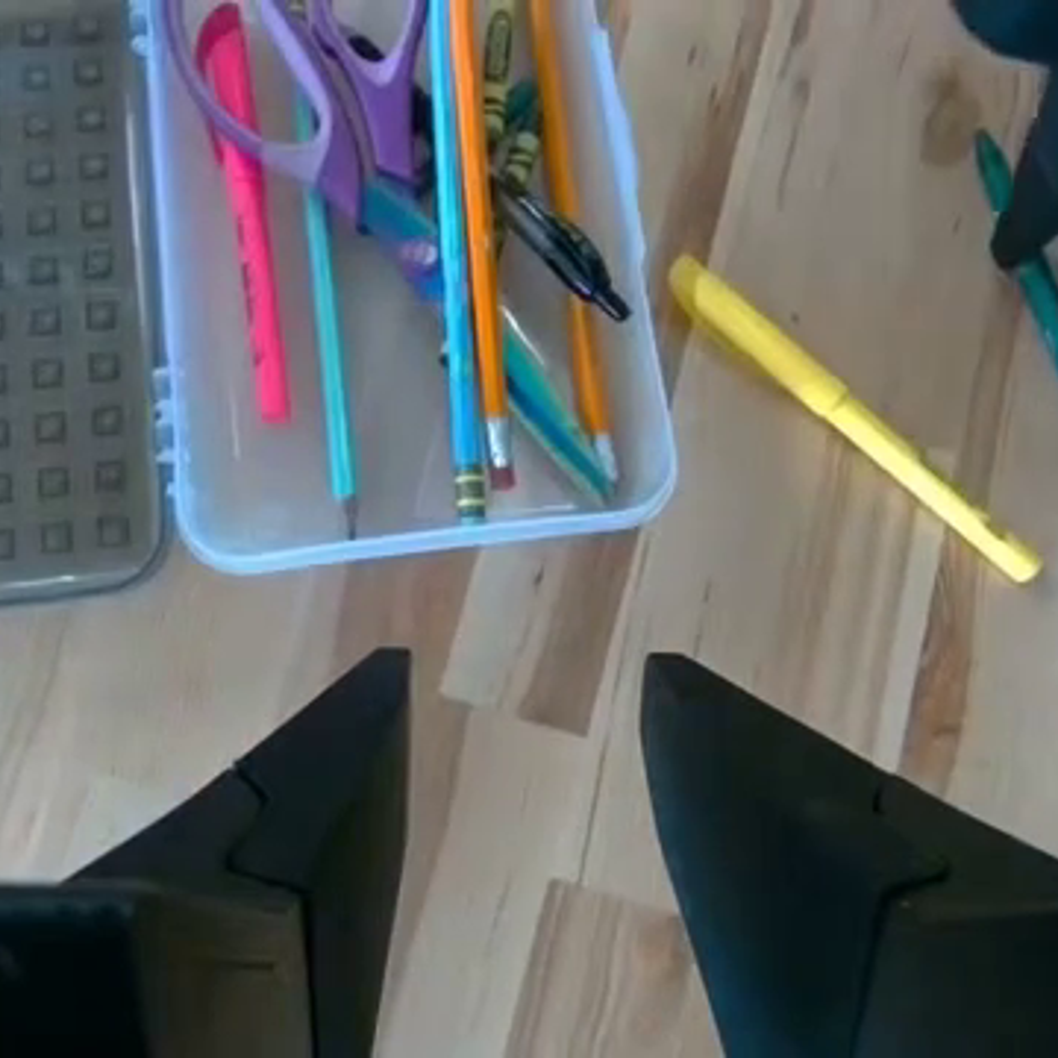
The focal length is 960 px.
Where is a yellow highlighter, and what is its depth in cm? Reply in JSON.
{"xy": [721, 310], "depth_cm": 28.2}
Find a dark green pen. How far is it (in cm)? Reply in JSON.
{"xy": [1033, 277], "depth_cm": 29.1}
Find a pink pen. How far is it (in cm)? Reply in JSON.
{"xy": [224, 57], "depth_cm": 30.1}
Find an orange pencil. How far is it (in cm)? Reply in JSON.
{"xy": [471, 142], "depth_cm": 26.7}
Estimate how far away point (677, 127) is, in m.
0.306
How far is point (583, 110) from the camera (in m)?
0.298
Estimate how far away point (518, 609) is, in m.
0.277
